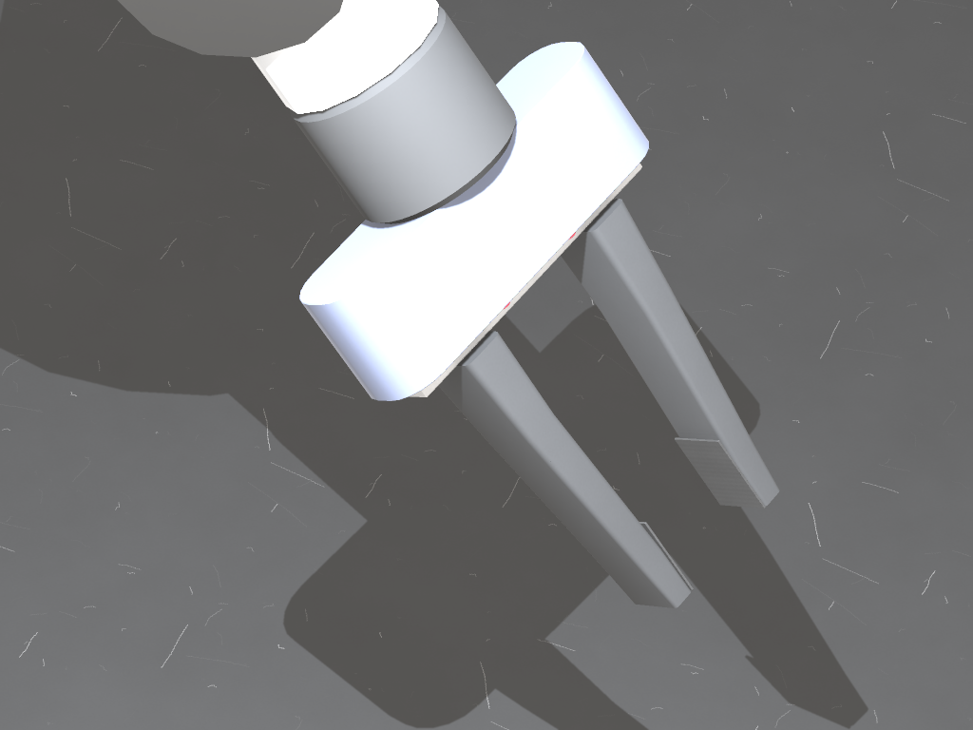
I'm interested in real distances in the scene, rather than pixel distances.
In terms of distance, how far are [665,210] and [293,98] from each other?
1.600 feet

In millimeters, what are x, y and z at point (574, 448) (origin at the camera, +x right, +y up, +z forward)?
(28, -27, 1473)

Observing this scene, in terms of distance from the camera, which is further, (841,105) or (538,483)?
(841,105)

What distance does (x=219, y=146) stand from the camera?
1.908 meters

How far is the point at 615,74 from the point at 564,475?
19.88 inches

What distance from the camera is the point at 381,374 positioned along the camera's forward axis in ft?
4.710

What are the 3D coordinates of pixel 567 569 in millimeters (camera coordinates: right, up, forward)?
(31, -79, 1752)

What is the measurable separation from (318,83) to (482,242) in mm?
77

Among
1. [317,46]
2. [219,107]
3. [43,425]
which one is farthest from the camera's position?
[219,107]

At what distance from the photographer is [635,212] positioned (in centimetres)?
189.1

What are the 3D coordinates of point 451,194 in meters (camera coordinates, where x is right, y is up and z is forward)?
(-0.011, 0.053, 1.429)

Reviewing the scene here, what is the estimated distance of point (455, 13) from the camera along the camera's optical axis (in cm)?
197.2

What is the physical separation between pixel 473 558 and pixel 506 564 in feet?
0.043

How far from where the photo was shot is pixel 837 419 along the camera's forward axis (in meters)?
1.814

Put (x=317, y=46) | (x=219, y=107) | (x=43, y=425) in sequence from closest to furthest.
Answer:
(x=317, y=46), (x=43, y=425), (x=219, y=107)

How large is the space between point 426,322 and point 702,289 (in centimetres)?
44.2

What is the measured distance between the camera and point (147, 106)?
6.310 ft

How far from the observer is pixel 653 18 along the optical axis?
1.976 meters

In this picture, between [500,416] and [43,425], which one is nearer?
[500,416]

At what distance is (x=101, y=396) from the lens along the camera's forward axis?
1.805 meters

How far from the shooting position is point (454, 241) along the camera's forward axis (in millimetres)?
1439

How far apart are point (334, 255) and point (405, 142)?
5.2 centimetres
